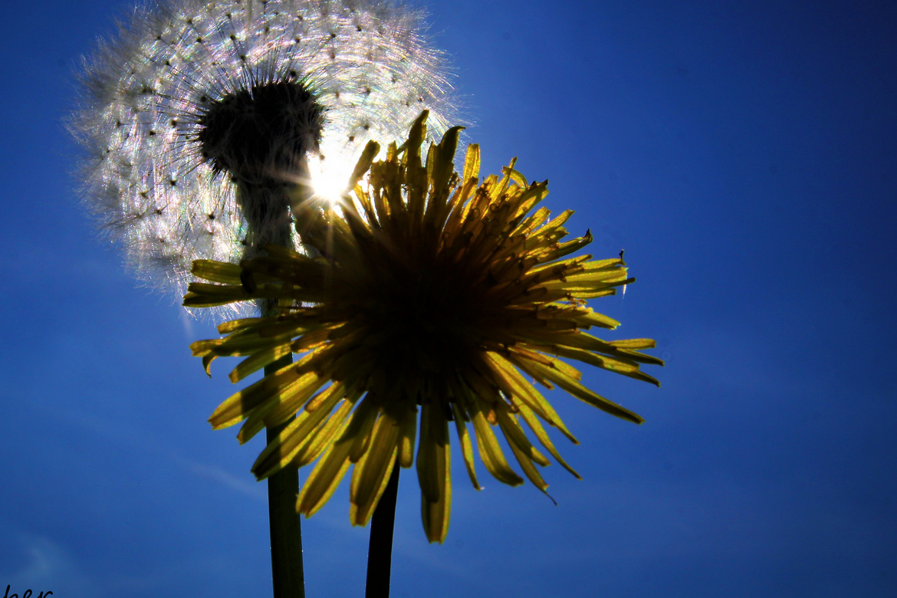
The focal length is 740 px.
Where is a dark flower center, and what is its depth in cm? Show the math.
Location: (262, 132)
Edges: (202, 152), (323, 112)
Size in the image = sqrt((323 - 202)^2 + (152 - 112)^2) = 127 px
True size ≈ 1.5 cm
Depth = focal length * true size / size in the image = 740 * 1.5 / 127 = 8.7 cm
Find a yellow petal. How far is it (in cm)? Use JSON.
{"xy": [373, 471], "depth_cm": 6.0}
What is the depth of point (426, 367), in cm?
6.1
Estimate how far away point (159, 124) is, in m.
0.095
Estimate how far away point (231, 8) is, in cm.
10.0
